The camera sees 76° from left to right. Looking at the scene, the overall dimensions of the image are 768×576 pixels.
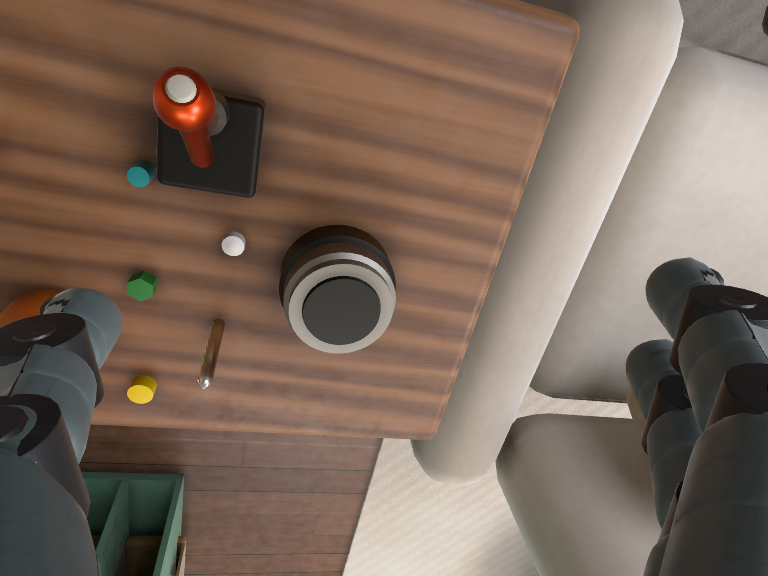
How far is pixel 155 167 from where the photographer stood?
1.771ft

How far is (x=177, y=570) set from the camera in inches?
69.54

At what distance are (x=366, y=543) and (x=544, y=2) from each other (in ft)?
6.944

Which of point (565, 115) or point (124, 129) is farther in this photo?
point (565, 115)

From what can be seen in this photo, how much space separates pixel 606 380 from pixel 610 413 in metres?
1.035

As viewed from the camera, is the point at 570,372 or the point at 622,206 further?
the point at 570,372

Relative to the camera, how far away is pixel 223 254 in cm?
60.1

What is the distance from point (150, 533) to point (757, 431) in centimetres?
224.6

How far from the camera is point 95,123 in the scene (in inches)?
20.07

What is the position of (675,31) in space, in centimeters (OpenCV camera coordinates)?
(37.4, -32.9, 63.3)

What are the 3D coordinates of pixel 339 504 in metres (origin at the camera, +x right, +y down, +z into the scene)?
(-0.183, 0.889, 2.027)

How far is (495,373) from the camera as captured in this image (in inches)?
33.59

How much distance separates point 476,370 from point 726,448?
0.818 m

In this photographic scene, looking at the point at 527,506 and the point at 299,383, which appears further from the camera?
the point at 527,506

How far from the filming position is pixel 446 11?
0.511m

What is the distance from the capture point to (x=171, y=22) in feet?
1.568

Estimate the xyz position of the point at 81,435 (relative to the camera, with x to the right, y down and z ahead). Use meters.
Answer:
(-0.054, 0.026, 0.088)

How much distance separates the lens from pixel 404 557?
2.245 meters

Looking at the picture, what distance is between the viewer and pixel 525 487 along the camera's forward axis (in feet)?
3.197

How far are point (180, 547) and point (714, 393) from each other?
2195 millimetres

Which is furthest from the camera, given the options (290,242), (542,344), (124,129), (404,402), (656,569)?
(542,344)

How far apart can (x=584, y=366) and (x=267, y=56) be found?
88.6cm

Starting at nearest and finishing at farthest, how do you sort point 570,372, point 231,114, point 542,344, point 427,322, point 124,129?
1. point 231,114
2. point 124,129
3. point 427,322
4. point 542,344
5. point 570,372
